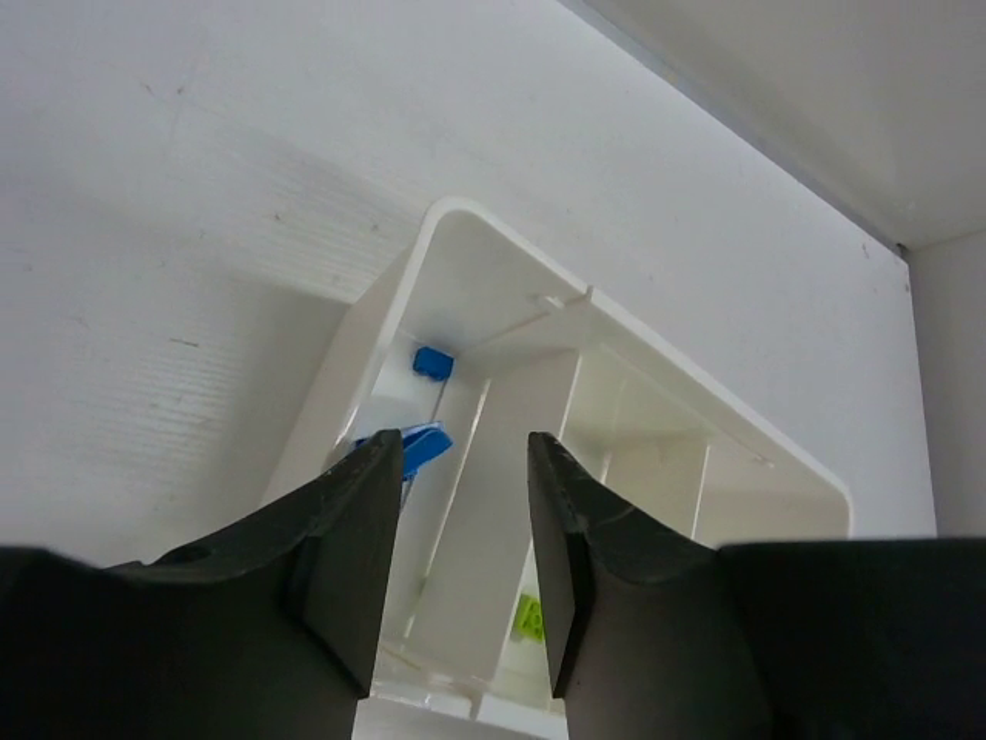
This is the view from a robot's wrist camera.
1. What's the lateral misalignment of the lime green lego relative to the jaws?
Right by 2.1 centimeters
